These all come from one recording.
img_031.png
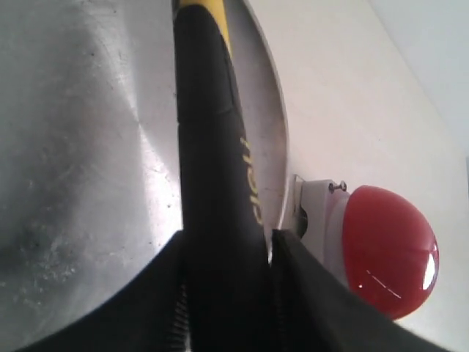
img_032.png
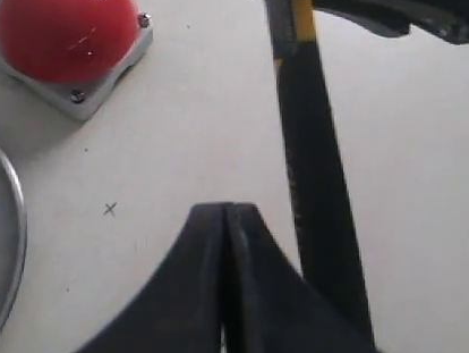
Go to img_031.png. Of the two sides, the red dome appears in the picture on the right.
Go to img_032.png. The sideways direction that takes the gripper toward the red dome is left.
